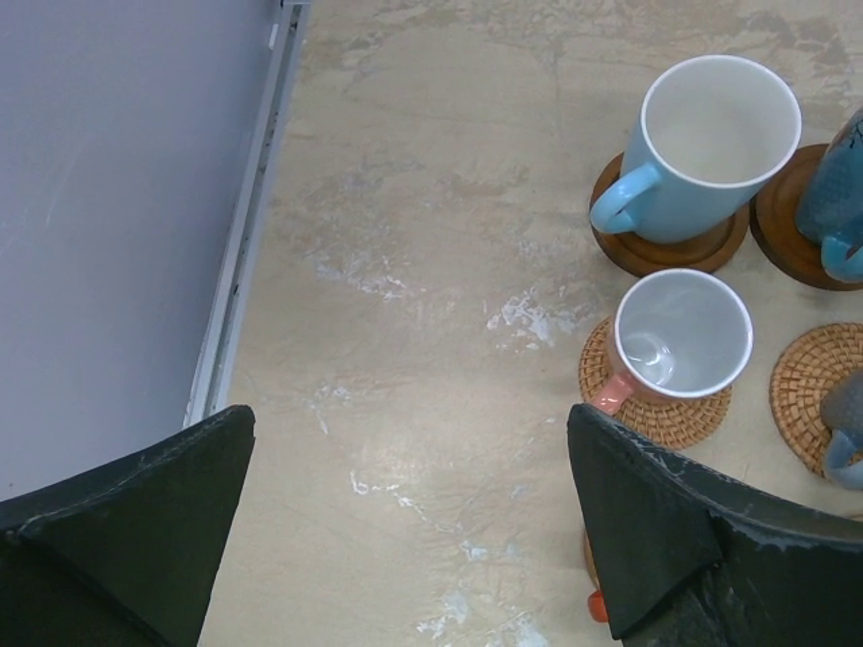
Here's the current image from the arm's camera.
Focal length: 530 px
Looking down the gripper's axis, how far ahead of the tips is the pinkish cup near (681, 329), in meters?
Around 0.133 m.
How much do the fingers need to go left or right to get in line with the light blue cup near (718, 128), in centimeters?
18.3 cm to the right.
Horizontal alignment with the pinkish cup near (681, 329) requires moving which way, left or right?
Right.
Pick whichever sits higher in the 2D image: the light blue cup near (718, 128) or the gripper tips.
The light blue cup near (718, 128).
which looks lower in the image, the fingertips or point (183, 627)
Point (183, 627).
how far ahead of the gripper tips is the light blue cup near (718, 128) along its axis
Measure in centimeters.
Around 22.5 cm.
